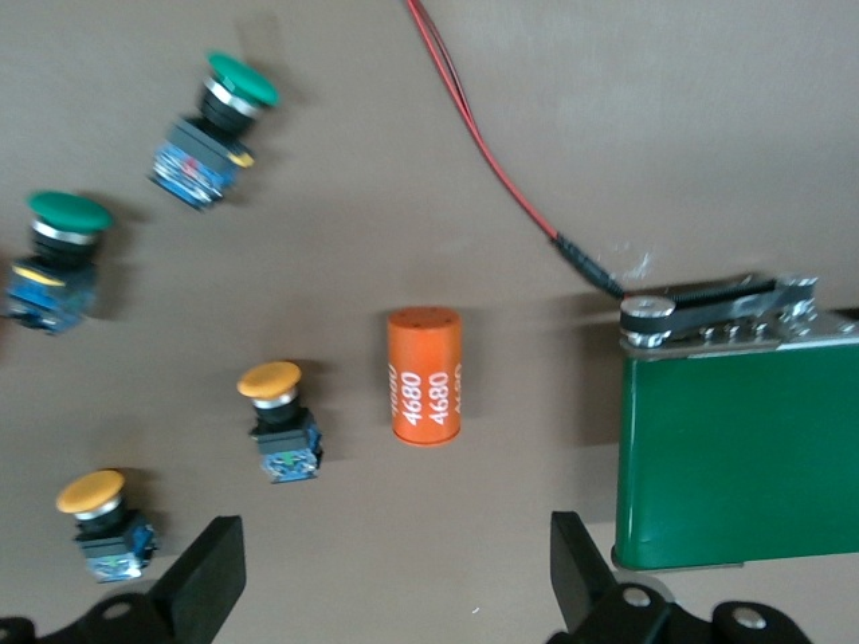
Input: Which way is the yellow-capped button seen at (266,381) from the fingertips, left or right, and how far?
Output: 9.6 cm to the left.
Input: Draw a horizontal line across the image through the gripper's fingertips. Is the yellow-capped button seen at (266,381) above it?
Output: Yes.
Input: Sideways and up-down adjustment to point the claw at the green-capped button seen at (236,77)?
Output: Move 9.1 cm to the left and 18.1 cm up to align with the green-capped button seen at (236,77).
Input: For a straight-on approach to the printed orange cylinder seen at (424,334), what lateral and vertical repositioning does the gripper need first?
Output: 0.5 cm to the right and 4.6 cm up, roughly.
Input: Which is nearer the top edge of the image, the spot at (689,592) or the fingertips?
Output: The fingertips are nearer the top of the image than the spot at (689,592).
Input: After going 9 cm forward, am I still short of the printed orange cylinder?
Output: yes
